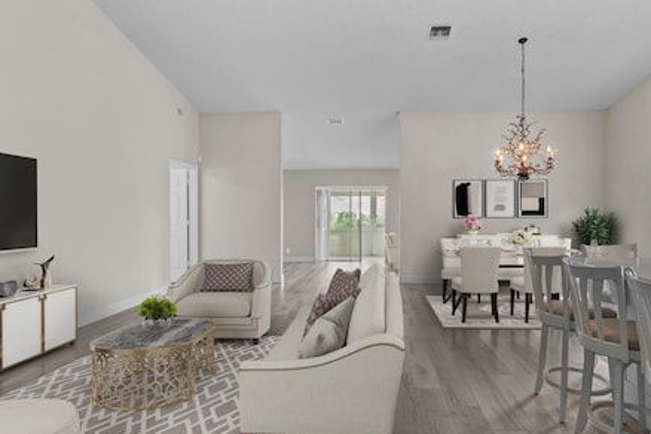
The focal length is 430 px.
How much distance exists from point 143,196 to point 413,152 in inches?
171

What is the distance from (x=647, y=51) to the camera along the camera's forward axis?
535cm

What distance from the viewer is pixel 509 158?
23.7ft

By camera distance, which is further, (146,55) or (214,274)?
(146,55)

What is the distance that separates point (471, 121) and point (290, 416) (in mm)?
6527

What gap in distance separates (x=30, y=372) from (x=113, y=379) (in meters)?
0.88

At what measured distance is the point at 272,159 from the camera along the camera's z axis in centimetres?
760

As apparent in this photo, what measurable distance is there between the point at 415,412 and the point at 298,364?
43.2 inches

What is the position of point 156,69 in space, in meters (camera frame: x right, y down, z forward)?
(-2.37, -2.10, 6.35)

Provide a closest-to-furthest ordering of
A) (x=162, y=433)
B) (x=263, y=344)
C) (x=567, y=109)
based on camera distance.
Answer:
(x=162, y=433), (x=263, y=344), (x=567, y=109)

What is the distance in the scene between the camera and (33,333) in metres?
3.71

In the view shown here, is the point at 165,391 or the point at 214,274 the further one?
the point at 214,274

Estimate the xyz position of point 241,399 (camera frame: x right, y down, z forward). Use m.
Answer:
(-0.38, 0.84, 2.04)

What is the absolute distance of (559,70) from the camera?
589 centimetres

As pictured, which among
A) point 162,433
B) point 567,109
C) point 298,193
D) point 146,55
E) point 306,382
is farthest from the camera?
point 298,193

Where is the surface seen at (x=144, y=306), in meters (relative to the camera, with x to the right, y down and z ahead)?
(-1.24, 0.62, 3.12)

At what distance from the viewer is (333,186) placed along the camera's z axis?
12.0 meters

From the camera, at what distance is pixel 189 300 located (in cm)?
406

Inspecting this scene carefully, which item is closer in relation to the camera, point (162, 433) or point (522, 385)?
point (162, 433)

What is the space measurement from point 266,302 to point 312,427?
230cm

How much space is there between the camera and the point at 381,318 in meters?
2.12

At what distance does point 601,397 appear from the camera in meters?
2.82

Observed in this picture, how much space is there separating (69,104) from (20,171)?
100 centimetres
